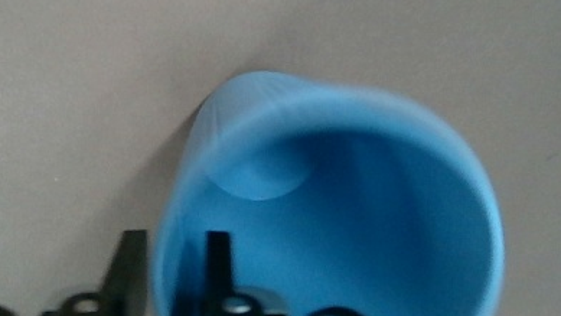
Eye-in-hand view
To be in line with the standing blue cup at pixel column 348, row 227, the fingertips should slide 5.9 centimetres to the right.
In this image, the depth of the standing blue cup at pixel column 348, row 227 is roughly 19.7 centimetres.
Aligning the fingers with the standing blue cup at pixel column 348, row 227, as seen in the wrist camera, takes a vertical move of 0.6 centimetres up.
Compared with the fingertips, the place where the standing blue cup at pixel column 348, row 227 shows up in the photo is higher.
